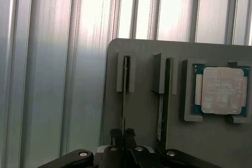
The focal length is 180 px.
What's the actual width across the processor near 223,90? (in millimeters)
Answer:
Around 49 millimeters, I'd say.
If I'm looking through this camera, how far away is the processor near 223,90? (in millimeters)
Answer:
164 millimeters from the camera.
